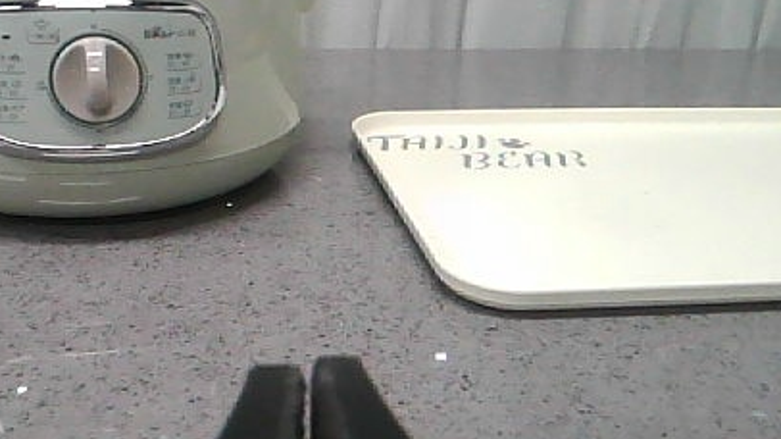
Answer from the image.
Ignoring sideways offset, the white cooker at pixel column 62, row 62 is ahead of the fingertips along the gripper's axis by 12.4in.
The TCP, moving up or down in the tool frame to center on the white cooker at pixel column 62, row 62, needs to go 1.3in down.
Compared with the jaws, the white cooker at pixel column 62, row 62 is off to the left.
